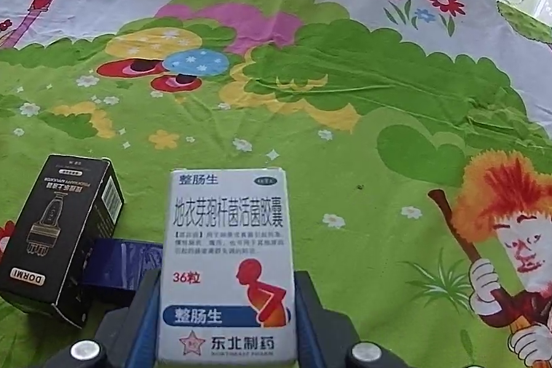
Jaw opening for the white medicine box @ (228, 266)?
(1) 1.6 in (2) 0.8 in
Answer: 1
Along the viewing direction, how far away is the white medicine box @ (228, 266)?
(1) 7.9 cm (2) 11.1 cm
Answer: 2
